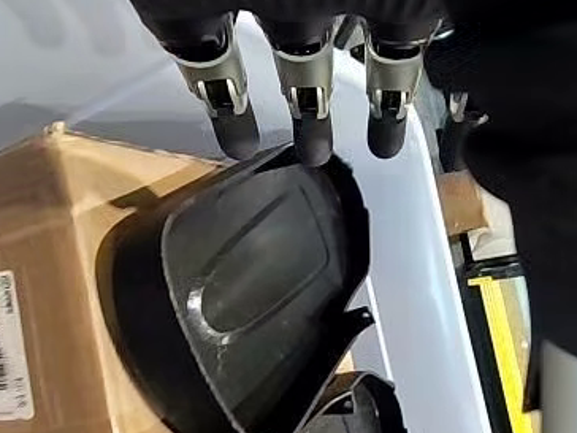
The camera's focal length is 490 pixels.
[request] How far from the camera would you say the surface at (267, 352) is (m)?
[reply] 0.337 metres or so.
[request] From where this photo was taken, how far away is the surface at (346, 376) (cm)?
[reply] 41.2 centimetres or so.
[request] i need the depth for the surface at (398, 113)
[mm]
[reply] It's roughly 170 millimetres from the lens.
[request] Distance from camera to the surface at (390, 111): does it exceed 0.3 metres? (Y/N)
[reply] N.
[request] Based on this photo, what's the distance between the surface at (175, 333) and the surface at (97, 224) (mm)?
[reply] The distance is about 79 millimetres.
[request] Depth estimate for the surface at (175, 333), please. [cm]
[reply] Approximately 23.5 centimetres.
